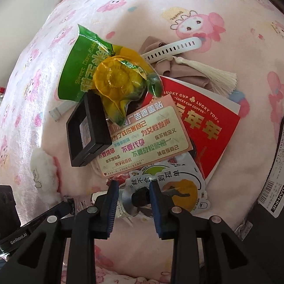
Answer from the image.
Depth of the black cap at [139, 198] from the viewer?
approximately 4.2 inches
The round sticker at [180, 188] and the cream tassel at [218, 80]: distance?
approximately 4.0 inches
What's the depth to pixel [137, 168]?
approximately 4.5 inches
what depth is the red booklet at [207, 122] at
approximately 3.8 inches
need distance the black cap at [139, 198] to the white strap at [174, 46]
approximately 6.0 inches
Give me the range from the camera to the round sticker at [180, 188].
approximately 4.0 inches
